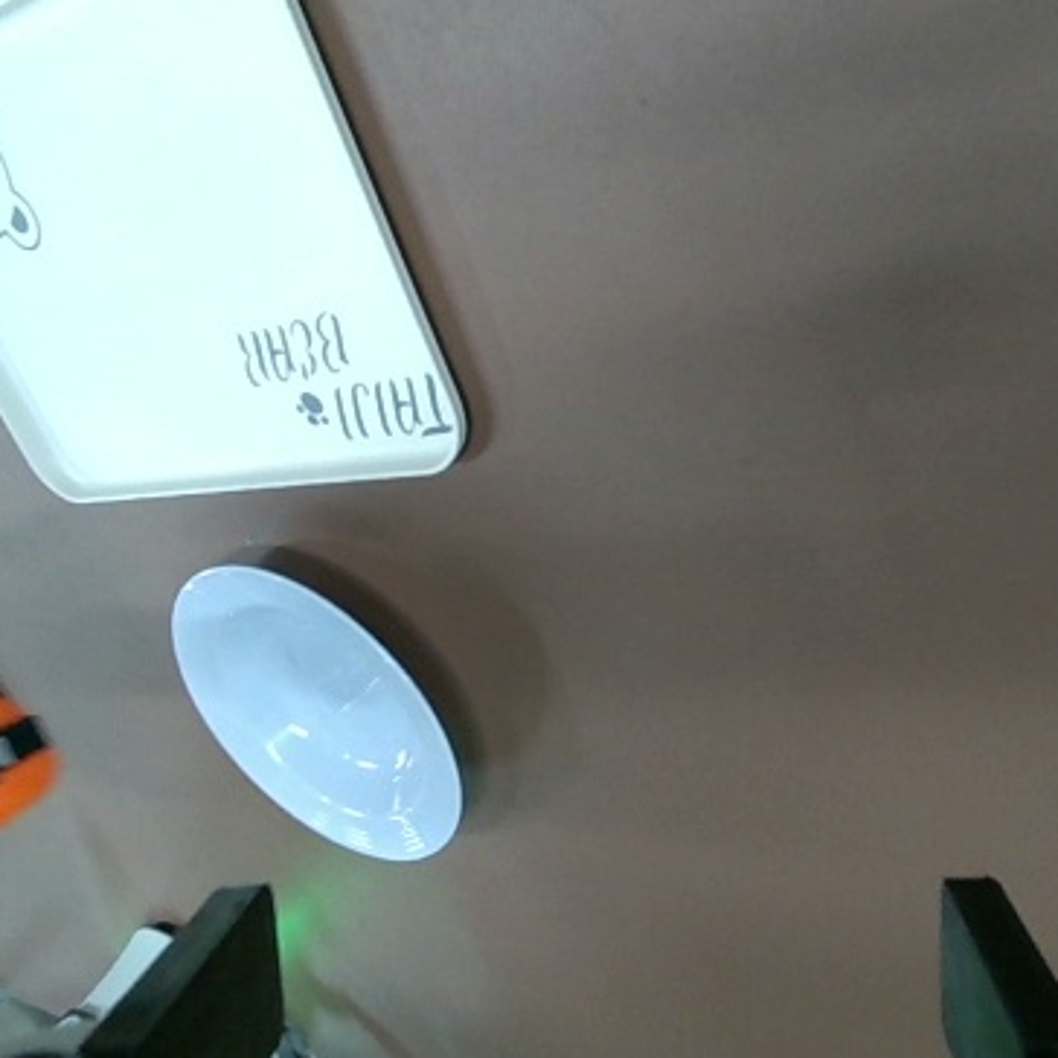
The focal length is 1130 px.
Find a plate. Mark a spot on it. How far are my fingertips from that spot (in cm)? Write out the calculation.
Where the fingertips would meet: pixel (613, 896), depth ≈ 16.4 cm
Plate: pixel (318, 716), depth ≈ 71.0 cm
Ahead = object depth - fingertip depth = 71.0 - 16.4 = 54.6 cm
Right of the fingertips ≈ -22.3 cm
Down from the fingertips ≈ 8.6 cm
Total distance = sqrt(ahead^2 + right^2 + down^2) = sqrt(54.6^2 + (-22.3)^2 + 8.6^2) = 59.6 cm
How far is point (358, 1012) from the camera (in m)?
0.942
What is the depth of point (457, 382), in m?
0.527
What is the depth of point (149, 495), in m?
0.675
